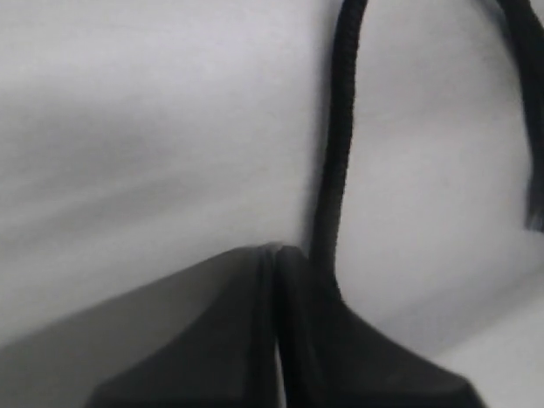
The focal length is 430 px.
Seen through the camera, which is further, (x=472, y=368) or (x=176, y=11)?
(x=472, y=368)

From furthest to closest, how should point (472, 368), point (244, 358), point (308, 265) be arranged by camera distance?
point (472, 368), point (308, 265), point (244, 358)

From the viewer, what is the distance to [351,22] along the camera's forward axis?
120 mm

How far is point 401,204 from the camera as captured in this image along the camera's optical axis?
0.14 m

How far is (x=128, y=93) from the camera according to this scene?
105 millimetres

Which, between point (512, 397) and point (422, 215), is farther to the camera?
point (512, 397)

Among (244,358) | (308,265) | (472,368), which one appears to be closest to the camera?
(244,358)

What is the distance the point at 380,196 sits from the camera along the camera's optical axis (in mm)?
134

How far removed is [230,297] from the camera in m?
0.09

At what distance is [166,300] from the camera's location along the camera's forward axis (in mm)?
116

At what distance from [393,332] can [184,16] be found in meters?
0.11

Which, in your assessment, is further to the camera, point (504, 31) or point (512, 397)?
point (512, 397)

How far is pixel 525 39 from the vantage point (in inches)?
5.57

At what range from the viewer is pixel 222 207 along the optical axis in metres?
0.12

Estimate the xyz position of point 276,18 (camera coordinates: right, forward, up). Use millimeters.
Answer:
(1, 115, 50)

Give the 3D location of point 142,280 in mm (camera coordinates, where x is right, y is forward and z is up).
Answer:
(-34, 113, -20)

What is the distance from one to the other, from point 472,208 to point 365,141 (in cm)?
4.8

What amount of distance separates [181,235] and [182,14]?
5.7 centimetres

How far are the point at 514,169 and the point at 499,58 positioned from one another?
3.8 centimetres

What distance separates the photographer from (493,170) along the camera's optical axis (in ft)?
0.48

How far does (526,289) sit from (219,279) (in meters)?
0.12

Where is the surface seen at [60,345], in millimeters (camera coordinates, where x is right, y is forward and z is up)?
(-52, 109, -35)

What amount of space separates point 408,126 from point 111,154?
88 millimetres
